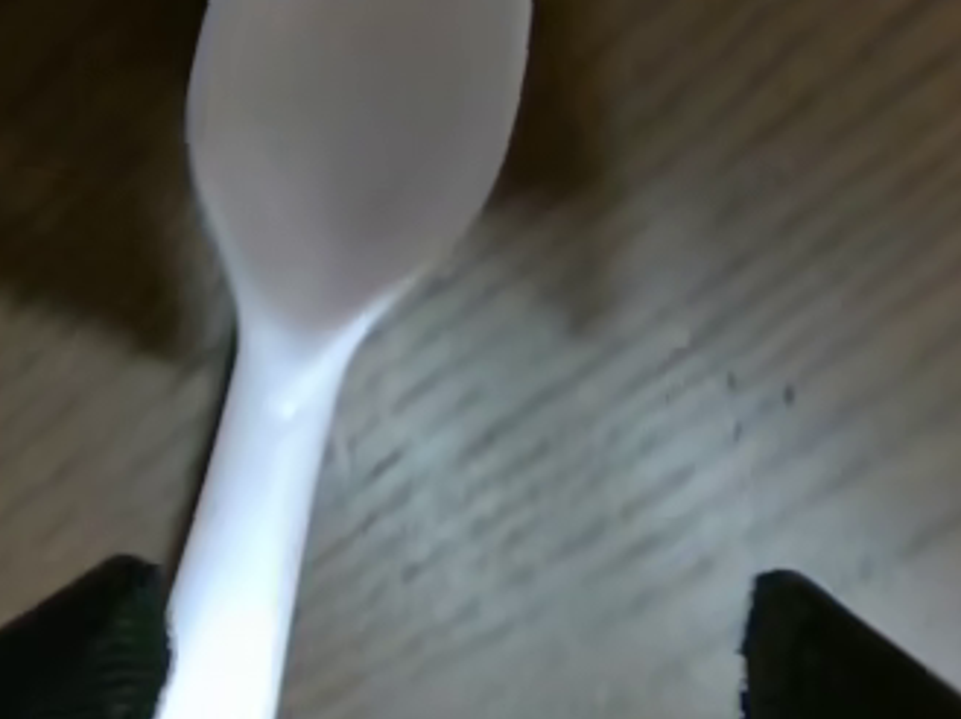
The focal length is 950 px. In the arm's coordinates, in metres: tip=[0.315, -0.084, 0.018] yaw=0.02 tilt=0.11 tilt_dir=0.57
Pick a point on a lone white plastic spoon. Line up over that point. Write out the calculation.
Lone white plastic spoon: pixel (360, 33)
Going straight down, the gripper lands at: (428, 468)
Error right in the image ≈ -0.007 m
Error up in the image ≈ 0.055 m
Image right, in the arm's axes = (cos(yaw), sin(yaw)) = (cos(0.02), sin(0.02)) = (1.000, 0.020)
Image up, in the arm's axes = (-sin(yaw), cos(yaw)) = (-0.020, 1.000)
Move = error right * image right + error up * image up = -0.007 * (1.000, 0.020) + 0.055 * (-0.020, 1.000) = (-0.008, 0.055) m
Goal = tip + move = (0.315, -0.084) + (-0.008, 0.055) = (0.307, -0.029) m
Distance to move = sqrt((-0.008)^2 + 0.055^2) = 0.056 m
Lined up before moving (within 0.02 m)? 0.056 >= 0.02, so no
